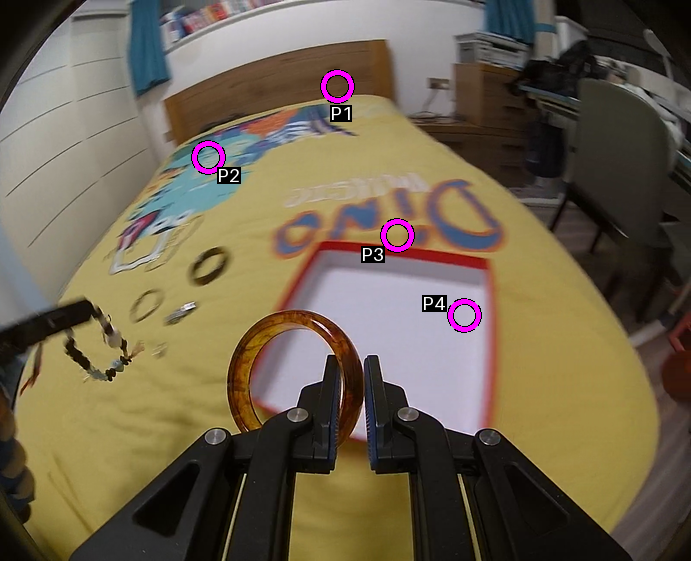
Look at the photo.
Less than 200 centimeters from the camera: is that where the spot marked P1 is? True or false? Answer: True.
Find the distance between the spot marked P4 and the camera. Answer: Around 26.3 centimeters.
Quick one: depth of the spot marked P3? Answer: I'd estimate 35.4 centimeters.
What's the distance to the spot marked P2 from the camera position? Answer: It's roughly 101.0 centimeters from the lens.
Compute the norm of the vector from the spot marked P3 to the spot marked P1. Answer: It comes to 154.2 centimeters.
